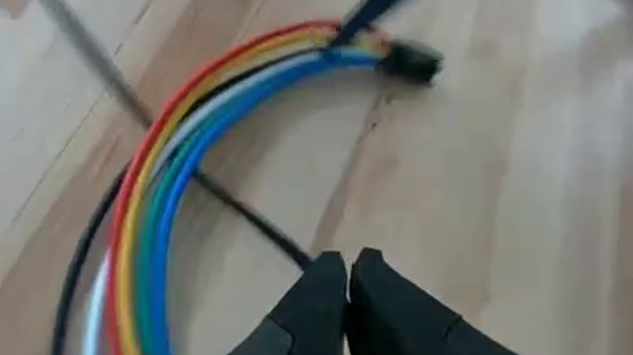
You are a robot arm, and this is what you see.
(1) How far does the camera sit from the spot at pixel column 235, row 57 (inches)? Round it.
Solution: 10
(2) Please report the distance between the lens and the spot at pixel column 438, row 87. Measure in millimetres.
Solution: 326
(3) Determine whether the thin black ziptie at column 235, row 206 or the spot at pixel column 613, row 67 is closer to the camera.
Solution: thin black ziptie at column 235, row 206
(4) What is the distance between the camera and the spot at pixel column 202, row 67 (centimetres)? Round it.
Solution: 26
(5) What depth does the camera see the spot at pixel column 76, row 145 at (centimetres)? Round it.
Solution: 22
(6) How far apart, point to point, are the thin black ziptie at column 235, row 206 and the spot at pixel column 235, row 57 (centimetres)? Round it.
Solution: 7
